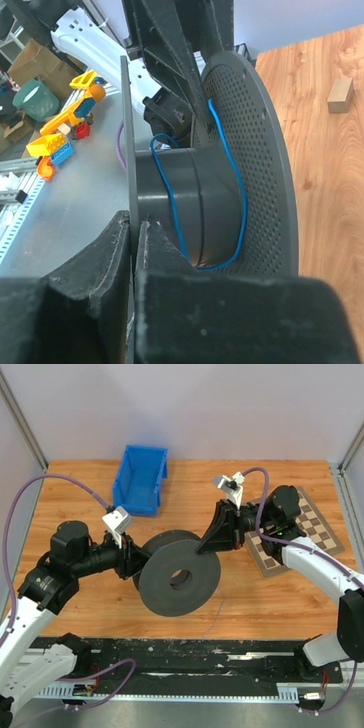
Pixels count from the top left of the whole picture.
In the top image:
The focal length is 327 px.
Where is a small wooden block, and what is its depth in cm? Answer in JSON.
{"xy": [340, 94], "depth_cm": 48.4}
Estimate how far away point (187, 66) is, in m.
0.208
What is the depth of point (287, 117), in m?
0.545
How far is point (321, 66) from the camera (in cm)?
57.2
